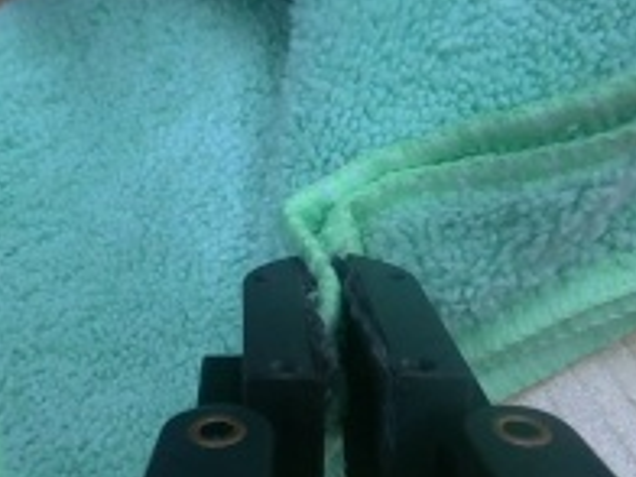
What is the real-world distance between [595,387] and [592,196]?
0.039m

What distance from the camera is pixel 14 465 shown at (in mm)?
102

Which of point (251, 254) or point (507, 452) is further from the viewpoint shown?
point (251, 254)

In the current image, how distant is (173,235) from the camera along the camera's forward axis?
0.120 meters

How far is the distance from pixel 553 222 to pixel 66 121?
0.097 meters

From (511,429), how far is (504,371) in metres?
0.035

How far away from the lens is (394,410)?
7.1 cm

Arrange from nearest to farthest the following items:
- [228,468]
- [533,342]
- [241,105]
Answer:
[228,468] → [533,342] → [241,105]

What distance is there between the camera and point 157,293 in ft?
0.372

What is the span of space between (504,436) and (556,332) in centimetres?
3.9

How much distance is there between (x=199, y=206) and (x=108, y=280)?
0.066 feet

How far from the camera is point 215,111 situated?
0.134m

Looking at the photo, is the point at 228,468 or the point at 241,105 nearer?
the point at 228,468

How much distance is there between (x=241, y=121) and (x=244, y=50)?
0.065 feet

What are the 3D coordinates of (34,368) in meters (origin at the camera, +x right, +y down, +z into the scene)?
(-0.047, 0.021, 0.111)

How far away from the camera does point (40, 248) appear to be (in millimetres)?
125

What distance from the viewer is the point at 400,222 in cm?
9.7

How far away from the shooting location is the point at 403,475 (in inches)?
2.84

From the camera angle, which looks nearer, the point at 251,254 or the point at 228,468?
the point at 228,468

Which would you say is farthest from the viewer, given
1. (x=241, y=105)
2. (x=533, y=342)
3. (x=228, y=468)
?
(x=241, y=105)

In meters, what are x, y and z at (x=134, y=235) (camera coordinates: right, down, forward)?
(-0.032, -0.001, 0.122)

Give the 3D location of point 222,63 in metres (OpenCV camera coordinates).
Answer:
(-0.019, -0.035, 0.142)

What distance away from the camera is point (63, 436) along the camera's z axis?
0.344ft
